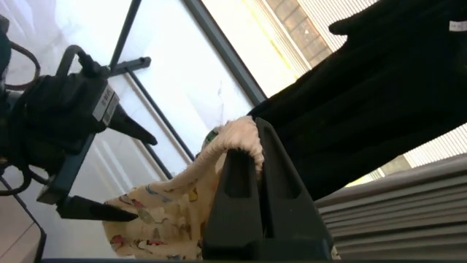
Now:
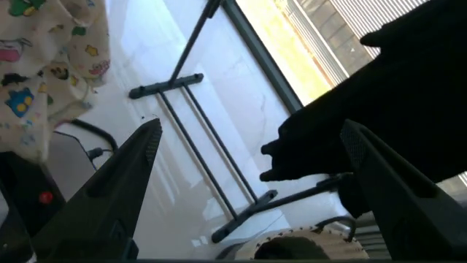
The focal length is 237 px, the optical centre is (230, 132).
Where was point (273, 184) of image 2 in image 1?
hidden
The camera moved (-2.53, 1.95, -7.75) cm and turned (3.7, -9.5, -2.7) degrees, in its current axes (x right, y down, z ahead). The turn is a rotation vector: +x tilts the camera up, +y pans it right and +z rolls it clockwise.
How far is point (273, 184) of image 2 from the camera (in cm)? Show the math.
In image 1: hidden, so can't triangulate
Estimated depth ≈ 122.0 cm
